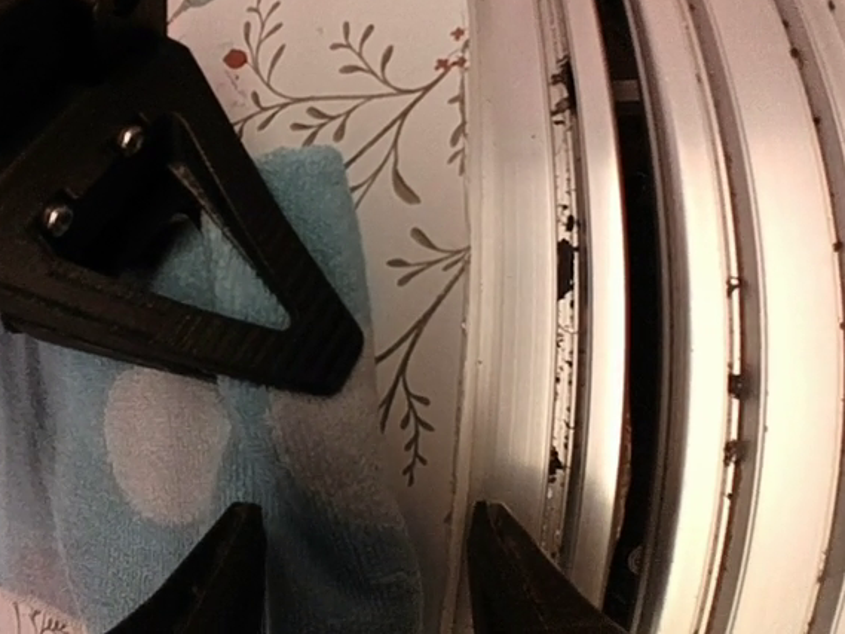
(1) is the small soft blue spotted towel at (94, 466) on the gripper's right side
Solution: no
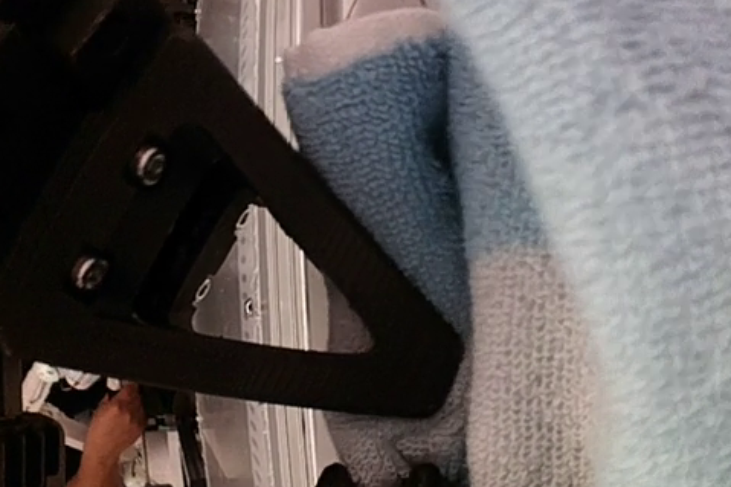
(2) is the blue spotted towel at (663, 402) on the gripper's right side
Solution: yes
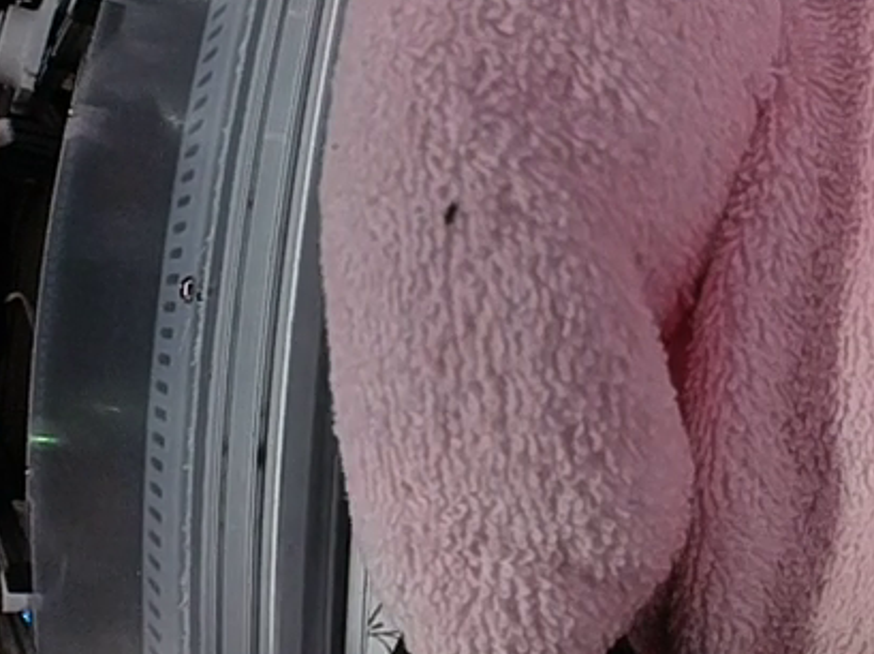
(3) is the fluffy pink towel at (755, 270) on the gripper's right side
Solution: yes
